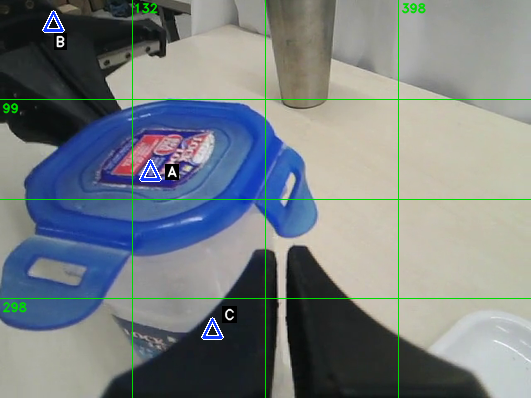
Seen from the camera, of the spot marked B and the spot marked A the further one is the spot marked B.
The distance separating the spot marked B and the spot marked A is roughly 14.7 centimetres.
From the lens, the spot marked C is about 7.3 centimetres away.
